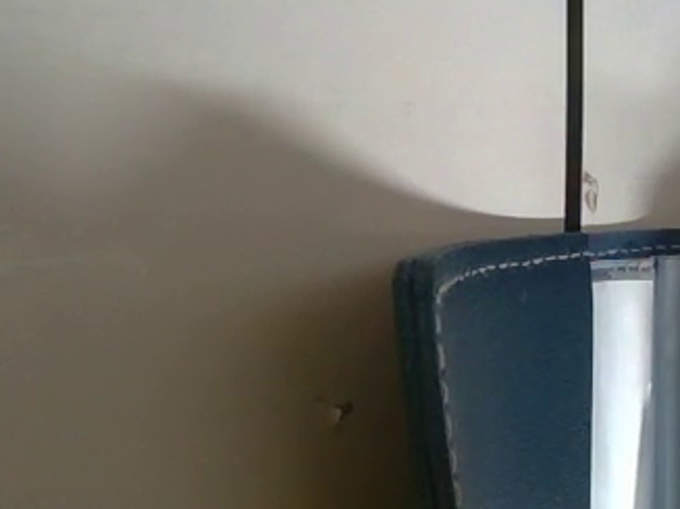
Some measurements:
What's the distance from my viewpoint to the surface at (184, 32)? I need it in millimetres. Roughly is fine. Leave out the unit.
78
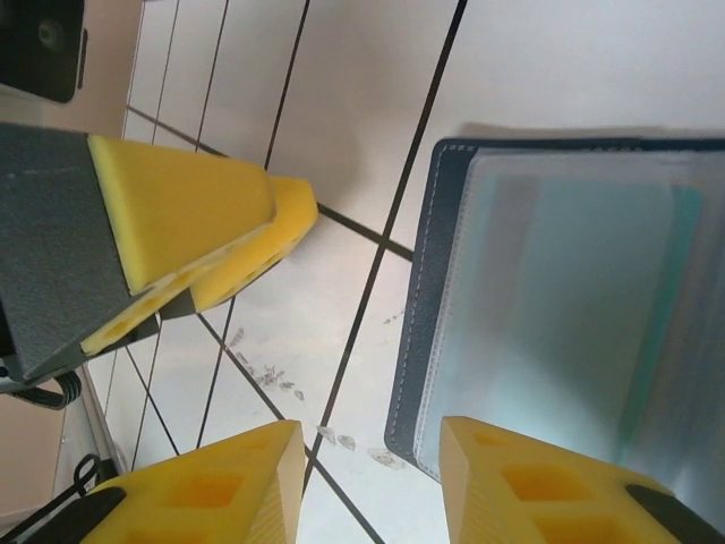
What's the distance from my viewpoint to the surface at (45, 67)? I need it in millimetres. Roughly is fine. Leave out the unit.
144
